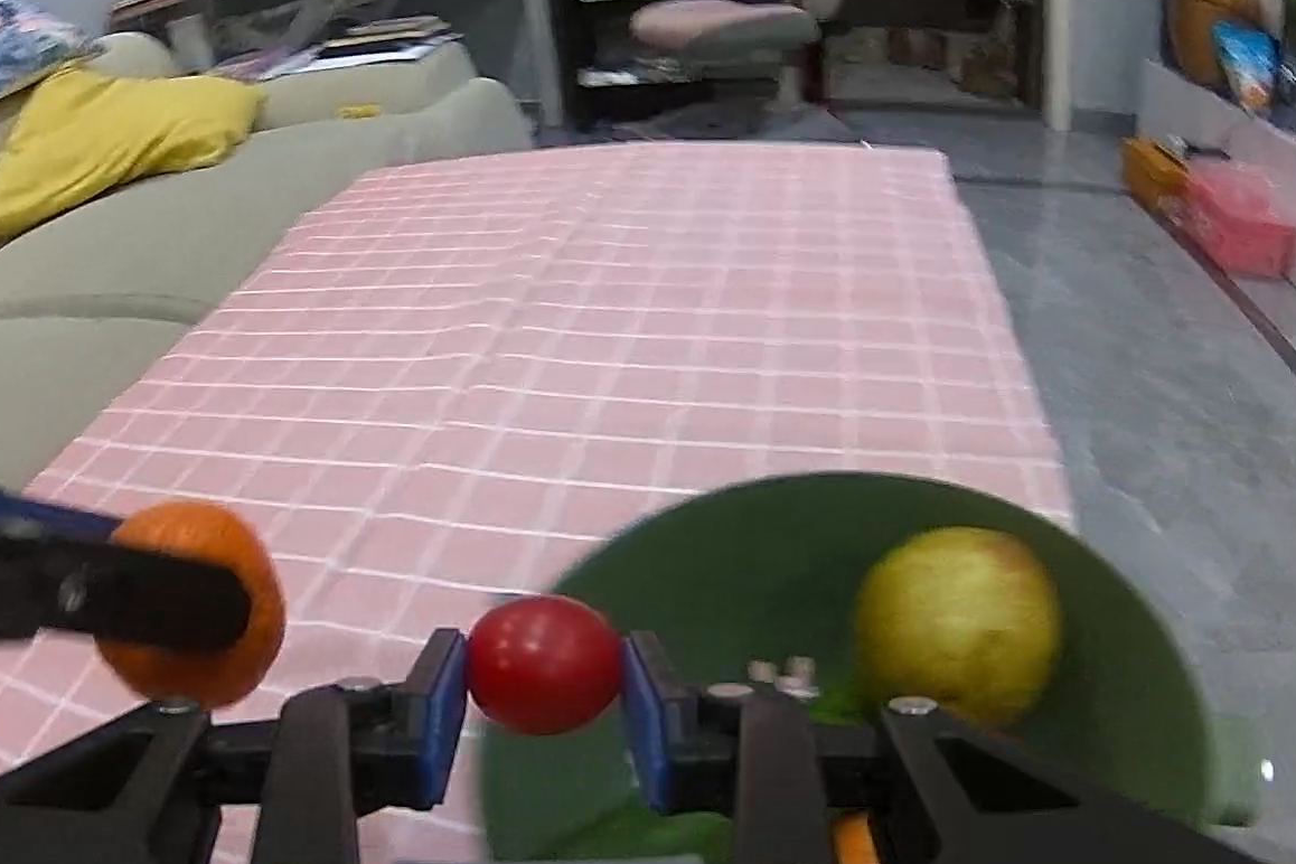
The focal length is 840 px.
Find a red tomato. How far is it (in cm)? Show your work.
Position in the image: (543, 665)
Edge pixels: (543, 595), (543, 734)
Apparent size = 734 - 595 = 139 px
True size: about 2.6 cm
Depth = focal length * true size / apparent size = 840 * 2.6 / 139 = 15.7 cm
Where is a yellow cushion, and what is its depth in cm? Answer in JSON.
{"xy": [88, 134], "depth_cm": 113.1}
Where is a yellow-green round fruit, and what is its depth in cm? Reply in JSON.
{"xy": [959, 614], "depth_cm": 20.4}
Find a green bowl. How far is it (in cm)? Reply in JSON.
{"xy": [754, 569], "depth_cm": 27.6}
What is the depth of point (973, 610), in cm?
20.3
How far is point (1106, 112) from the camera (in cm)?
218.3
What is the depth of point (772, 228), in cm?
65.5
